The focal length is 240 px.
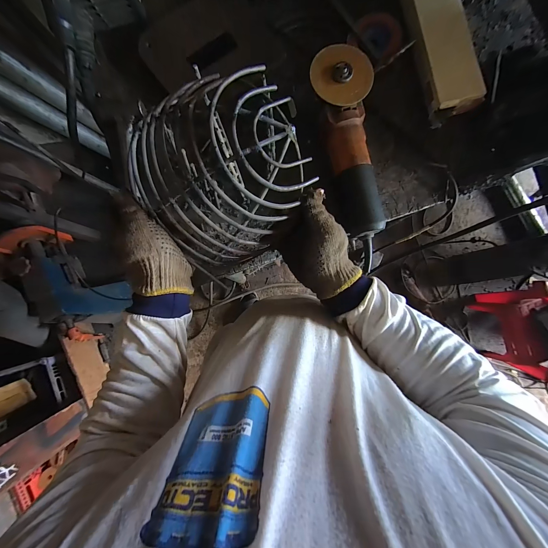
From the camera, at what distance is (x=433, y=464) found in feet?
0.54

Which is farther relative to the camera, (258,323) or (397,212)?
(397,212)

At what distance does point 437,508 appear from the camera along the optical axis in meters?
0.14

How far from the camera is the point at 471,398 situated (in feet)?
0.85

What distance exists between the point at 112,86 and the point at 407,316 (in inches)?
24.21

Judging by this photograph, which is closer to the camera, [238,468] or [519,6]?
[238,468]

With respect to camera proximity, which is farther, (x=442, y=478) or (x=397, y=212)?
(x=397, y=212)

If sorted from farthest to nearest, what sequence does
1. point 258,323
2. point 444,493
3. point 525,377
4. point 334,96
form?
point 525,377
point 334,96
point 258,323
point 444,493

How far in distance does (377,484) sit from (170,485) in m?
0.13

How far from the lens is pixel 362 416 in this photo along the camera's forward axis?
20.2 cm

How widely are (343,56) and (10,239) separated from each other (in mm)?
1230

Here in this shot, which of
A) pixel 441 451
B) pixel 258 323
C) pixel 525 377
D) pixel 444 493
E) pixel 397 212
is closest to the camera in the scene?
pixel 444 493

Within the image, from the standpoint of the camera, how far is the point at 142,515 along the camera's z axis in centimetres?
14.2

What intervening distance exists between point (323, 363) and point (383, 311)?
10.3 centimetres

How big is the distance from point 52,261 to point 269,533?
3.862 ft

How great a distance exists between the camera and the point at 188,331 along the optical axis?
128.0cm

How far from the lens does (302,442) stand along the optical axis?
181 mm

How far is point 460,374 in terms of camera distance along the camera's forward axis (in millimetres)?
270

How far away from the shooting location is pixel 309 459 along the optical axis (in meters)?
0.17

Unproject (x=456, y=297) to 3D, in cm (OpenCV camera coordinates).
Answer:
(97.0, 12.3, 129.4)

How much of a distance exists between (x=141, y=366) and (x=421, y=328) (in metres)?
0.33

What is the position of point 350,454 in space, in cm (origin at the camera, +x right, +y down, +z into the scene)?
(5.4, 12.8, 17.4)

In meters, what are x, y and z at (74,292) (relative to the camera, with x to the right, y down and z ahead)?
(-0.789, 0.072, 0.963)
